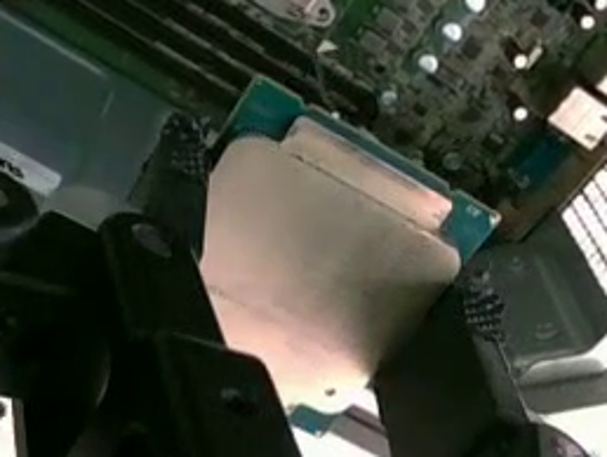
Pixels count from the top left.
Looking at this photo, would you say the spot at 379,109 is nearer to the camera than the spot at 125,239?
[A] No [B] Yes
[A] No
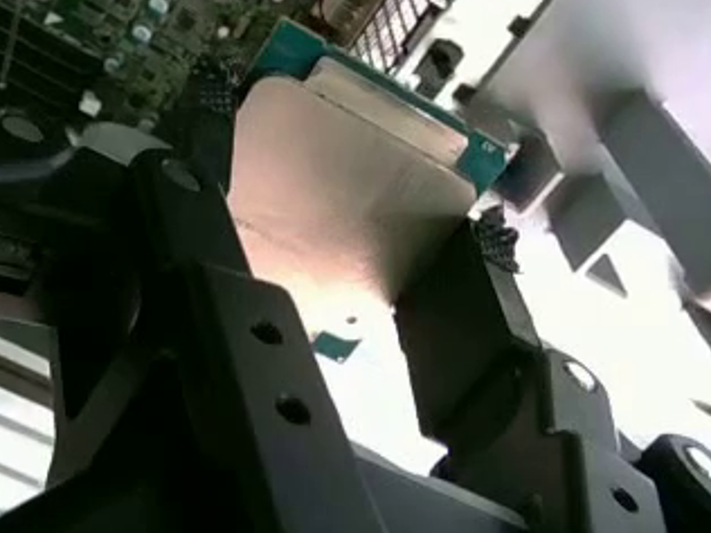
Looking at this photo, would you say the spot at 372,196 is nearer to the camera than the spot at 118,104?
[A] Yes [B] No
[A] Yes
